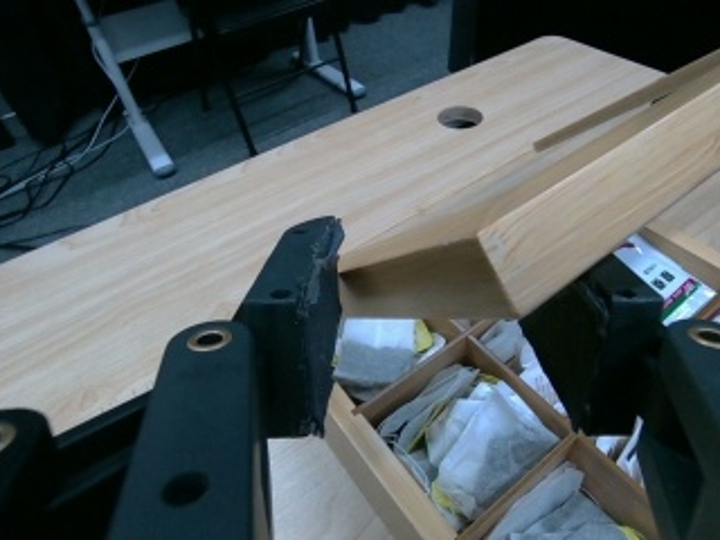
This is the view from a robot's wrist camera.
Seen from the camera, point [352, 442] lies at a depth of 21 centimetres.
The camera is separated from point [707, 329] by 7 centimetres.
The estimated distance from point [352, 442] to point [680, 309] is 19 centimetres.
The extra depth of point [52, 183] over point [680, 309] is 153 centimetres.
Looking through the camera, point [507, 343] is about 24 centimetres away.
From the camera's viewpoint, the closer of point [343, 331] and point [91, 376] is point [343, 331].
